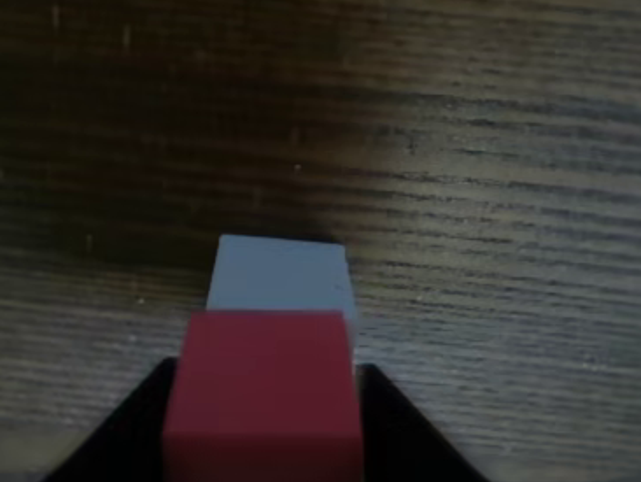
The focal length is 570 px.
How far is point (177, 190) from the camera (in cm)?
11.4
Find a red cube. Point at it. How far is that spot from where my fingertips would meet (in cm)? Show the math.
Where the fingertips would meet: pixel (264, 397), depth ~ 9.6 cm
Red cube: pixel (261, 433), depth ~ 7.1 cm
Forward = object depth - fingertip depth = 7.1 - 9.6 = -2.5 cm
Right of the fingertips ~ 0.0 cm
Down from the fingertips ~ -0.5 cm
Straight-line distance = sqrt(forward**2 + right**2 + down**2) = sqrt((-2.5)**2 + 0.0**2 + (-0.5)**2) = 2.5 cm
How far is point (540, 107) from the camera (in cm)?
10.6
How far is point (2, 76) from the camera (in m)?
0.11
